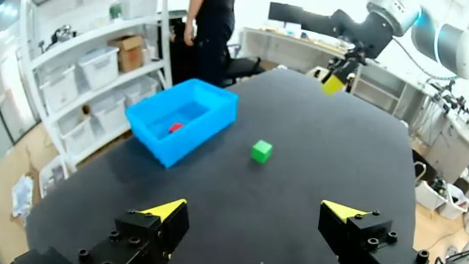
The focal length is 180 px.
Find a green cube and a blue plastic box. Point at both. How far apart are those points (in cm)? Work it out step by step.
Green cube: at (261, 151), depth ≈ 35.6 cm
Blue plastic box: at (195, 103), depth ≈ 51.0 cm
Gap in the image plane ≈ 22.4 cm
Depth gap = 51.0 - 35.6 = 15.4 cm
Distance = sqrt(gap in the image plane^2 + depth gap^2) = sqrt(22.4^2 + 15.4^2) = 27.2 cm
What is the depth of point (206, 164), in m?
0.349
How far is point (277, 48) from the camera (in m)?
3.086
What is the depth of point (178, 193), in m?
0.287
